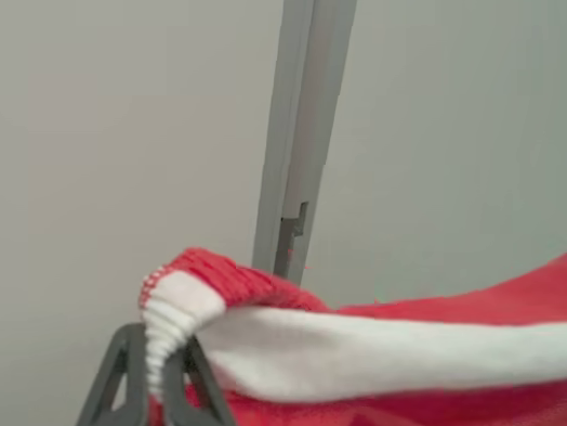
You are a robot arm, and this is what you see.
From the lens, the surface at 11,361 is about 36.5cm away.
From the lens, the surface at 127,191 is about 38.4cm away.
From the lens, the surface at 123,101 is about 35.7cm away.
From the lens, the surface at 55,2 is about 30.5cm away.
From the lens, the surface at 14,207 is about 32.7cm away.
From the lens, the surface at 77,217 is about 36.3cm away.
The camera sees the surface at 162,162 at a depth of 39.7cm.
